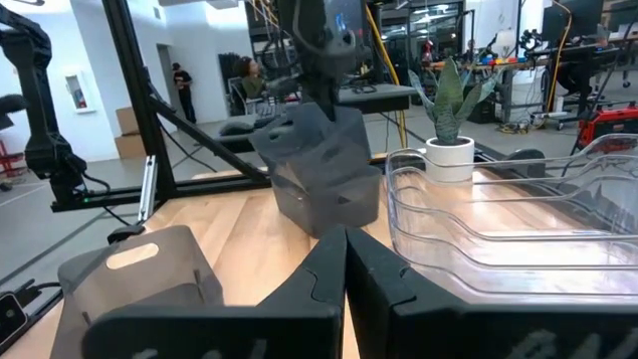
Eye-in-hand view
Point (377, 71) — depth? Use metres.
1.375 m
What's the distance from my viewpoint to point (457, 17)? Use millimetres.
4384 mm
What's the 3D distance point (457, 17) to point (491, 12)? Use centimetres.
41.2 cm
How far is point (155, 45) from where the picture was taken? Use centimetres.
472.2 cm
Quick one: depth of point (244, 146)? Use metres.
1.058 m
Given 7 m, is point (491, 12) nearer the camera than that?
Yes
